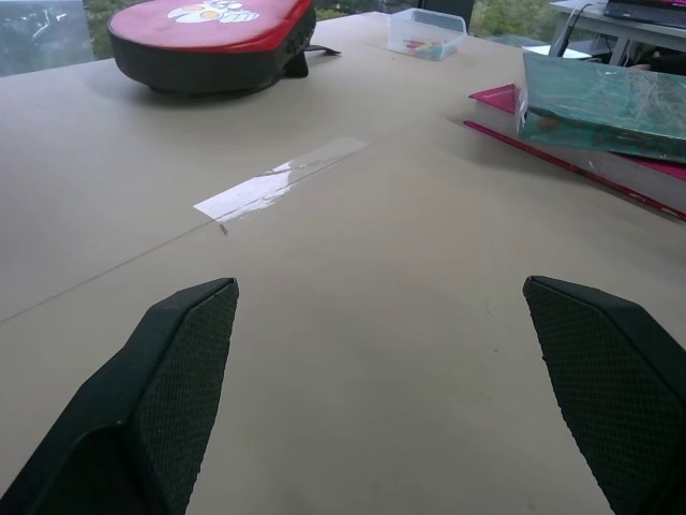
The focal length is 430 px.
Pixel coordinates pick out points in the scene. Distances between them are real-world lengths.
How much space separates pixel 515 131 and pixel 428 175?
0.116 meters

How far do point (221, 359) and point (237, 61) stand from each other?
383mm

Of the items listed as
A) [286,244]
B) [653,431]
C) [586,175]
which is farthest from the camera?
[586,175]

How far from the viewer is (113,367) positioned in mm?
63

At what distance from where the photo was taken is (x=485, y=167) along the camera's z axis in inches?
14.24

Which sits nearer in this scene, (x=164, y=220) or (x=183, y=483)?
(x=183, y=483)

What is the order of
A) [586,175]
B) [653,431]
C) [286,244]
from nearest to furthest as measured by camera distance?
1. [653,431]
2. [286,244]
3. [586,175]

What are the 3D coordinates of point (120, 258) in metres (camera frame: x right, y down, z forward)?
(-0.129, -0.001, 0.243)

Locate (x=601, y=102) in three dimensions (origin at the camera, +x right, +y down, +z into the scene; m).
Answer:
(0.215, -0.131, 0.349)

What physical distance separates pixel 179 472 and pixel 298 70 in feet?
1.692

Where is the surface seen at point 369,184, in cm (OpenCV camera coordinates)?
(1.9, -5.8, 32.5)

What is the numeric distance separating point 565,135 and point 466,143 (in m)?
0.089

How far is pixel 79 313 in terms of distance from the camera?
0.209 m

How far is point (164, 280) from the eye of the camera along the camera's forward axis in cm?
23.1

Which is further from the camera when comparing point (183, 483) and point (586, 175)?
point (586, 175)

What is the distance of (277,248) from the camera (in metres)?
0.258

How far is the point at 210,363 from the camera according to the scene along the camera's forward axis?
0.271 feet

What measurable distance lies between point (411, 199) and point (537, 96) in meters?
0.144

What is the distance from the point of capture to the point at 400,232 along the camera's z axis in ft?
0.915

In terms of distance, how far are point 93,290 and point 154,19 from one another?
343mm

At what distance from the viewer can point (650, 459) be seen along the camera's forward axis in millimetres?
62

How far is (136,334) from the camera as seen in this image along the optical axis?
70mm
